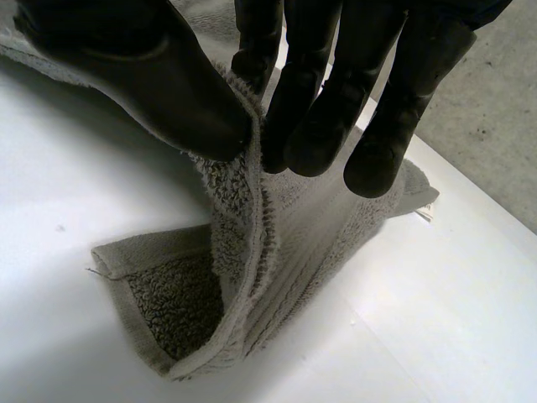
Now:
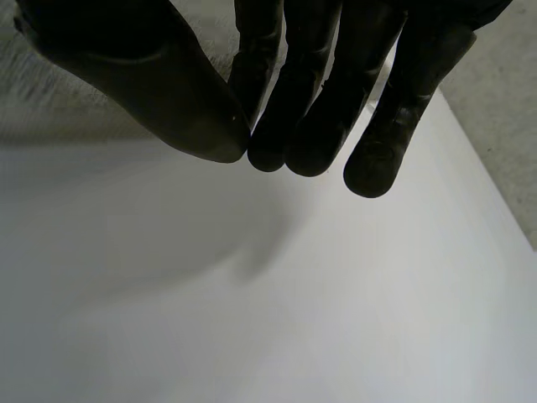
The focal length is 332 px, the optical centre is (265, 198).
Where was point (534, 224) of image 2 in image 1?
out of view
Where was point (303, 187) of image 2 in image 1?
[432, 319]
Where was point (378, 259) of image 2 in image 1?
[524, 379]
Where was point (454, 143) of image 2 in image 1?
[514, 232]
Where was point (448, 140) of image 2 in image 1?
[508, 231]
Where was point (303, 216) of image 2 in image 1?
[444, 348]
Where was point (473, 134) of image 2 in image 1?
[524, 218]
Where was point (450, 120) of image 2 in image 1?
[498, 210]
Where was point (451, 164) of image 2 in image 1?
[524, 255]
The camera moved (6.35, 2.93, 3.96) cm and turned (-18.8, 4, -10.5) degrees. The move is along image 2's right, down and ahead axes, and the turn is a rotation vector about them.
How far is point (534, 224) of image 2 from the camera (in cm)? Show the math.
In image 1: out of view, so can't triangulate
Depth ≈ 53.7 cm
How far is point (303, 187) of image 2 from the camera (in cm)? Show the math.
In image 1: (432, 319)
Lens distortion: small
With the camera's turn undone = (432, 319) rotated by (18.8, -4, 10.5) degrees = (381, 227)
Disparity in x = 381 - 303 = 78 px
Pixels from centre = 381 - 265 = 116 px
Depth = (focal length * move right - pixels from centre * move ahead) / disparity = (332 * 6.35 - 116 * 3.96) / 78 = (2108.2 - 459.36) / 78 = 1648.84 / 78 = 21.1 cm
